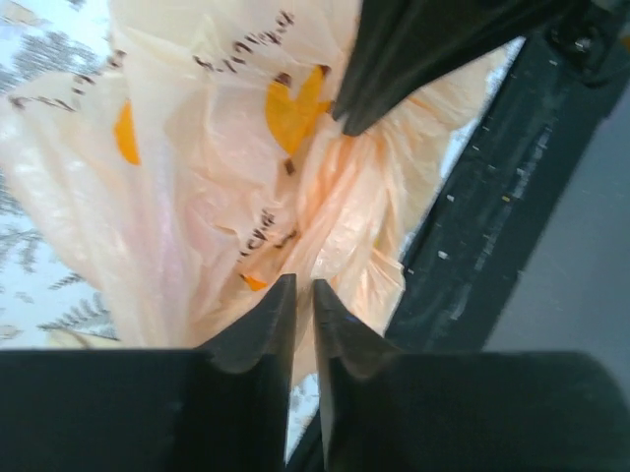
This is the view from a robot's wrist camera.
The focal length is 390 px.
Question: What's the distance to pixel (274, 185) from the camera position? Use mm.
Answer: 172

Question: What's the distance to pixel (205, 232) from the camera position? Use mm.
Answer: 163

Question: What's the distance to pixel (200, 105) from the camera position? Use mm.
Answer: 170

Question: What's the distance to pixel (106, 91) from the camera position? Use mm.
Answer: 174

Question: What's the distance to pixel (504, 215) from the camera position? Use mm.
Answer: 370

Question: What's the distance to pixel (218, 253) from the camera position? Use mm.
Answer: 163

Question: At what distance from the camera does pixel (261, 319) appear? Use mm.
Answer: 98

